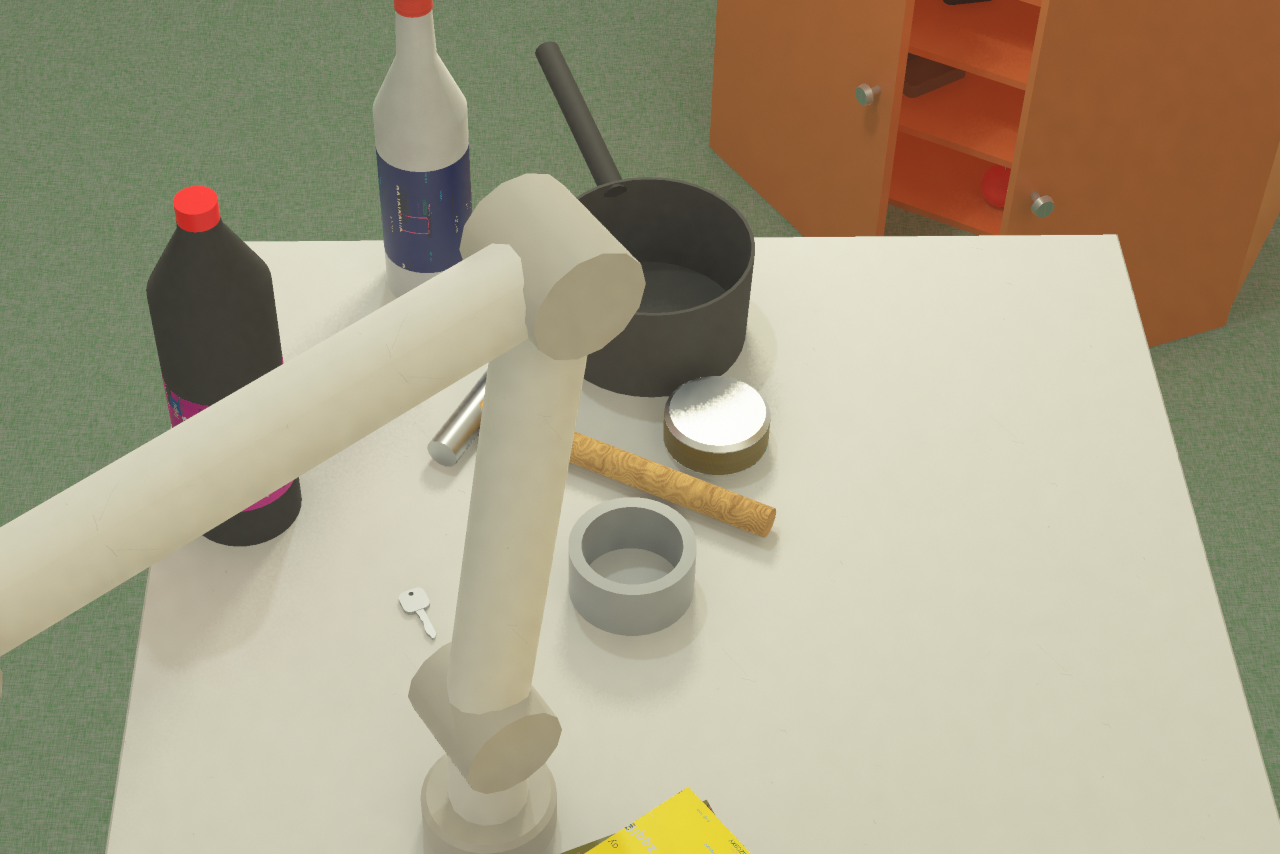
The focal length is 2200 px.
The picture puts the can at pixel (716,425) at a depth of 1.75 meters.
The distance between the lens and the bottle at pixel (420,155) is 1.76 meters.
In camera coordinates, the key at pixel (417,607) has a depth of 1.65 meters.
